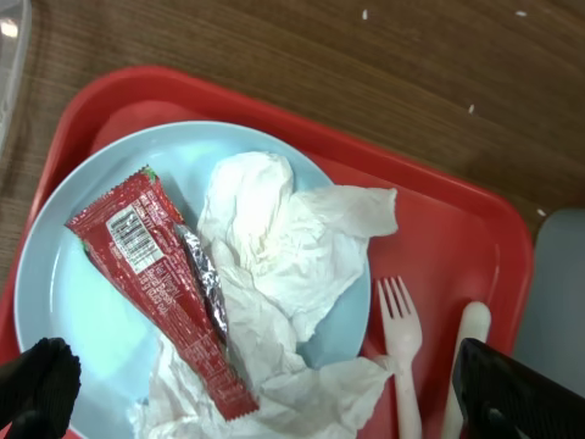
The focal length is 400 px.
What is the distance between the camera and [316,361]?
9.13 inches

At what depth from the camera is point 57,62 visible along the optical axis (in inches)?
7.90

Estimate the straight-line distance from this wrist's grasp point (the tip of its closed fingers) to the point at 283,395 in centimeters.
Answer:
12.4

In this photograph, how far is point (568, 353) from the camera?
9.95 inches

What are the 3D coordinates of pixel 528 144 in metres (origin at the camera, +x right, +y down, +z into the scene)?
(0.165, -0.053, 0.288)

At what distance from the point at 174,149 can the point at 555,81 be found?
0.27 meters

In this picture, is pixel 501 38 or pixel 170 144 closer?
pixel 170 144

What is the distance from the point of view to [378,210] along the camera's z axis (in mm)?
197

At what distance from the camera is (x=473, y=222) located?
27.1 cm

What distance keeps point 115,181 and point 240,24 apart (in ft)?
0.38

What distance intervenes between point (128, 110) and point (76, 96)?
0.087 ft

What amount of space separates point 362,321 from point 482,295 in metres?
0.10

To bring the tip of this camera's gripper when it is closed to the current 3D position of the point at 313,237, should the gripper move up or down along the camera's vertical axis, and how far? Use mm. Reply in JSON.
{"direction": "up", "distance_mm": 25}

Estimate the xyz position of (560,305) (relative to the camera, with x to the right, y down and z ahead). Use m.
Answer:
(0.171, 0.055, 0.264)

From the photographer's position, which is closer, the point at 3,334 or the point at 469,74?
the point at 3,334

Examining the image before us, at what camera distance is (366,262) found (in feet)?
0.74

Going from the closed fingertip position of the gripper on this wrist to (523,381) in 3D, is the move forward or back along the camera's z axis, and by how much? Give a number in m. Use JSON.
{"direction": "back", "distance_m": 0.021}

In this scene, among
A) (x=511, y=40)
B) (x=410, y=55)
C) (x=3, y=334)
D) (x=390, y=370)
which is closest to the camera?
(x=3, y=334)

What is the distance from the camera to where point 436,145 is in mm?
267

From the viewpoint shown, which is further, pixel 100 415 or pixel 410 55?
pixel 410 55

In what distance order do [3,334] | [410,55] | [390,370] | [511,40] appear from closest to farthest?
[3,334] < [390,370] < [410,55] < [511,40]

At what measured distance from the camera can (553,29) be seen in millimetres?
292

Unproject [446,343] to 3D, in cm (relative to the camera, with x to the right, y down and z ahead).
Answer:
(10.1, 8.2, 26.7)

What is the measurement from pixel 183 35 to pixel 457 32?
18.0 centimetres

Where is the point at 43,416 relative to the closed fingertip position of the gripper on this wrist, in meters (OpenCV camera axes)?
(-0.046, 0.008, -0.015)

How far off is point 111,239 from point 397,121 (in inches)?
7.32

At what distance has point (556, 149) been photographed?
0.29 m
